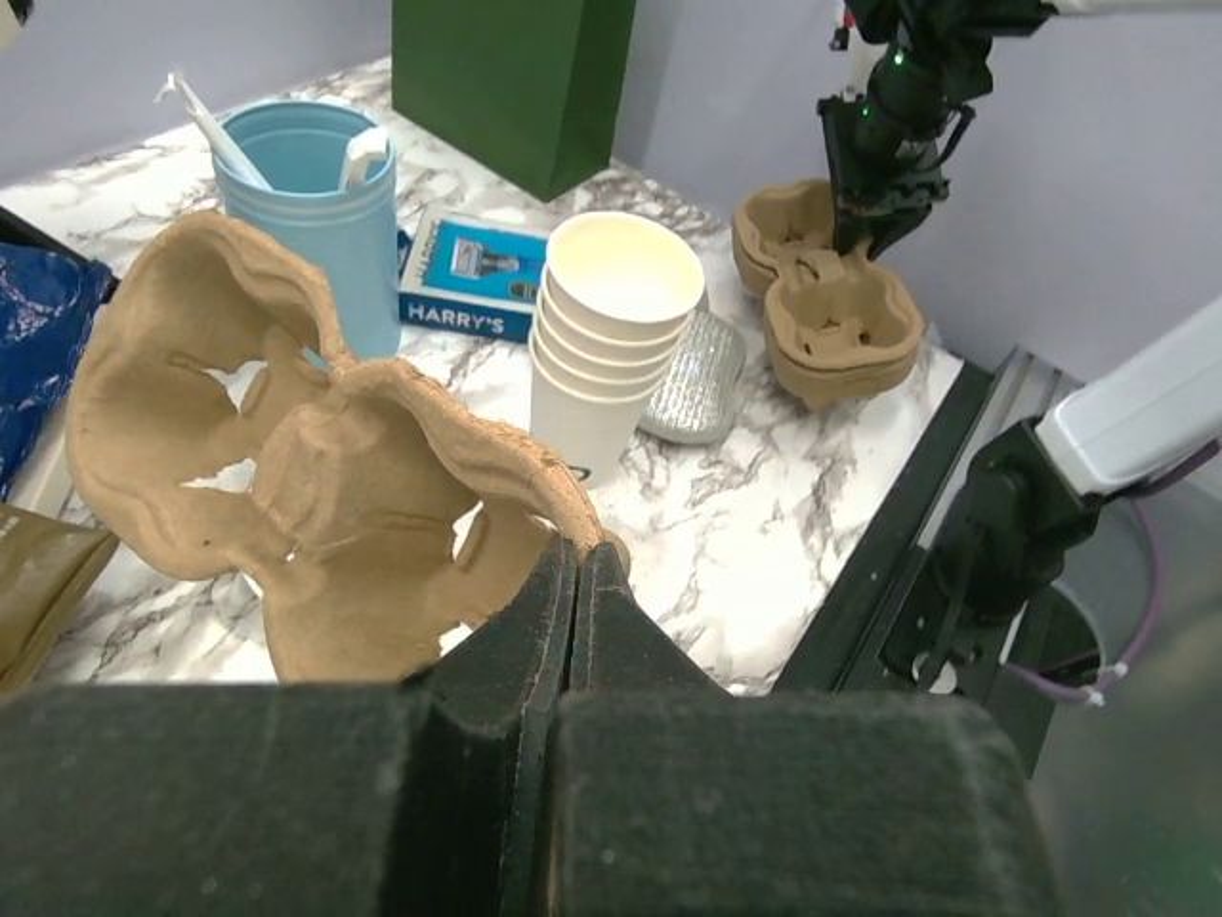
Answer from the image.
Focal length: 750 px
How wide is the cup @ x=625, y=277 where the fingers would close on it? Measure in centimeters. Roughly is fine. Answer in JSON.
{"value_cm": 9}
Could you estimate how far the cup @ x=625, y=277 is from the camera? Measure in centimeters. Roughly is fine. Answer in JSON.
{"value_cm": 41}
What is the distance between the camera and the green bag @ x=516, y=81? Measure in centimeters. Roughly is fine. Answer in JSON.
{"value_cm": 67}
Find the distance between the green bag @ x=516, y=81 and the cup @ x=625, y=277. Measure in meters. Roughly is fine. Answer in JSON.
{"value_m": 0.36}
